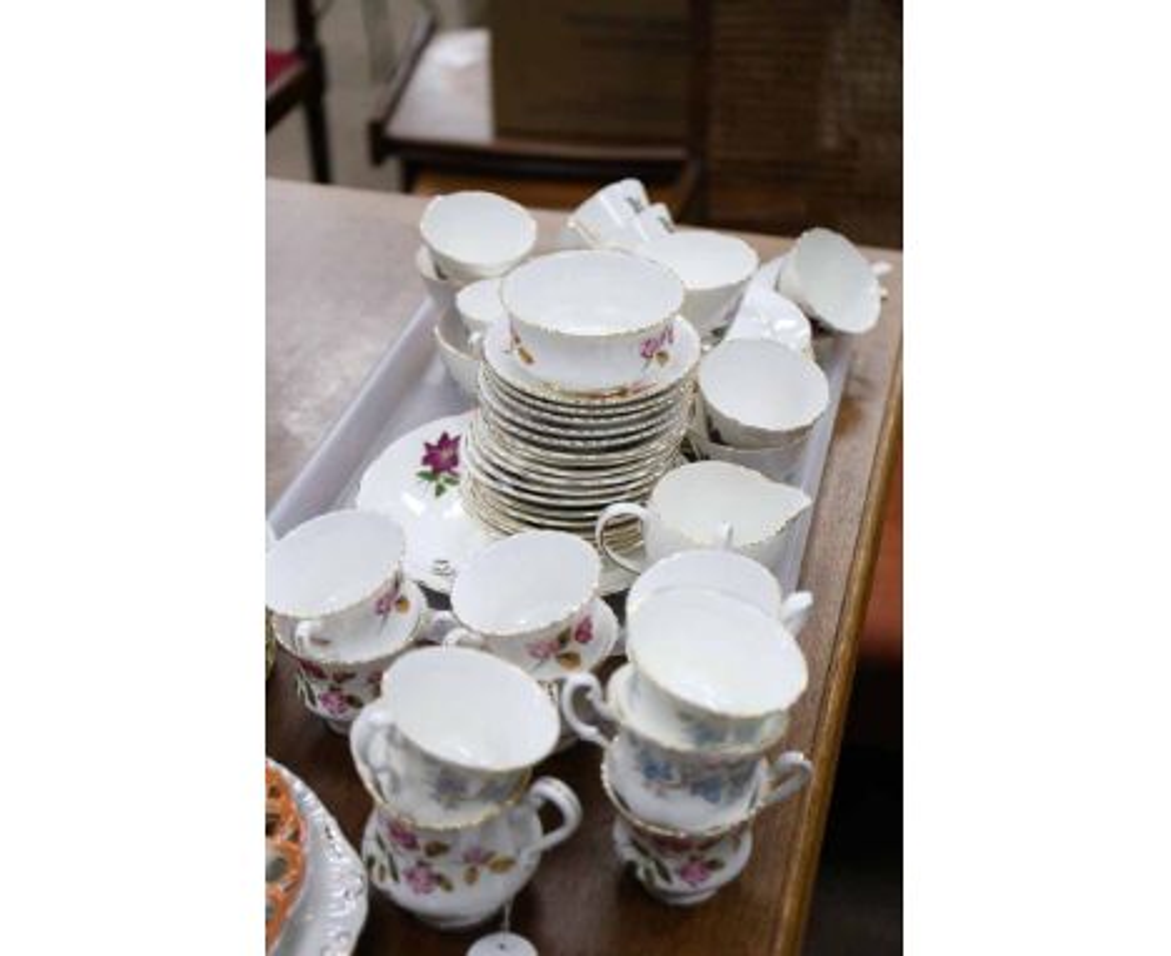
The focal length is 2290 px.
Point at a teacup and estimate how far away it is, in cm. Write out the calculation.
Location: (684, 772)
Edges: (564, 717), (779, 802)
Apparent span = √((779 - 564)² + (802 - 717)²) = 231 px
Actual span ≈ 10.9 cm
Distance from the camera = focal length × actual span / apparent span = 2290 × 10.9 / 231 = 108.1 cm
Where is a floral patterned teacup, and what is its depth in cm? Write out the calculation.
Location: (466, 857)
Edges: (376, 884), (579, 822)
Apparent span = √((579 - 376)² + (884 - 822)²) = 212 px
Actual span ≈ 9.9 cm
Distance from the camera = focal length × actual span / apparent span = 2290 × 9.9 / 212 = 106.9 cm
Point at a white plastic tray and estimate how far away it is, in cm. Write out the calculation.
Location: (439, 396)
Edges: (329, 431), (829, 441)
Apparent span = √((829 - 329)² + (441 - 431)²) = 500 px
Actual span ≈ 31.4 cm
Distance from the camera = focal length × actual span / apparent span = 2290 × 31.4 / 500 = 143.8 cm
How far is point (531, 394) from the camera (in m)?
1.243
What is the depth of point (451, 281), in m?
1.458
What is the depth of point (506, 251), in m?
1.495
